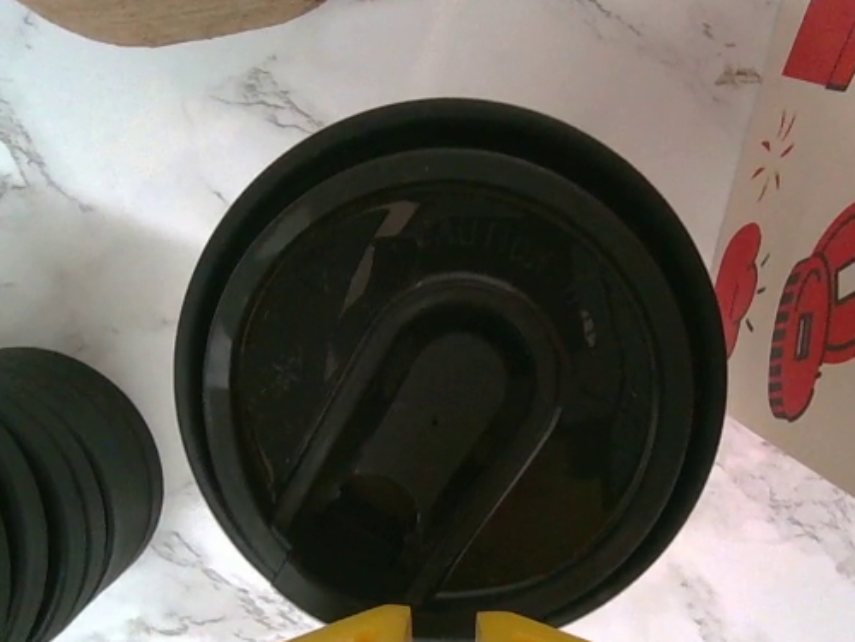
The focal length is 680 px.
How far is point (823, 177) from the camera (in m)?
0.155
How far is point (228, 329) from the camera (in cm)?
10.6
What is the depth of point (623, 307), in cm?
10.1
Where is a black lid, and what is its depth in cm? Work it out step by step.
Location: (450, 363)
Edges: (183, 432), (715, 310)
Apparent size = √((715 - 183)² + (432 - 310)²) = 546 px
True size ≈ 8.6 cm
Distance = focal length · true size / apparent size = 680 · 8.6 / 546 = 10.7 cm
